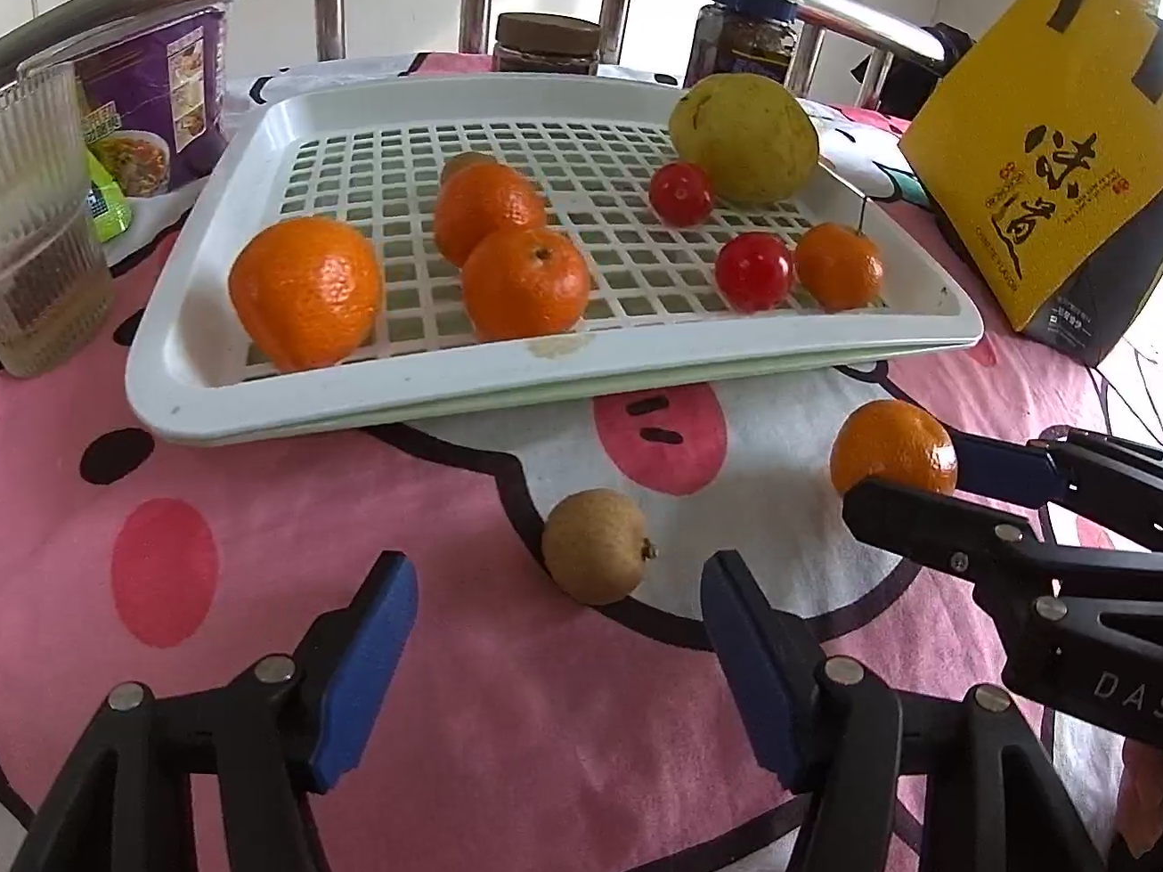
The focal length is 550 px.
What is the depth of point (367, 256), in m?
0.140
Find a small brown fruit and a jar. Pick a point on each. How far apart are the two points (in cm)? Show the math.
Small brown fruit: at (597, 546), depth ≈ 11.8 cm
Jar: at (745, 32), depth ≈ 28.6 cm
Offset across the image ≈ 31.2 cm
Depth offset = 28.6 - 11.8 = 16.8 cm
Straight-line distance = √(offset across the image² + depth offset²) = √(31.2² + 16.8²) = 35.4 cm
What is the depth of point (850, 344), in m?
0.148
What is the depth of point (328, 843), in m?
0.083
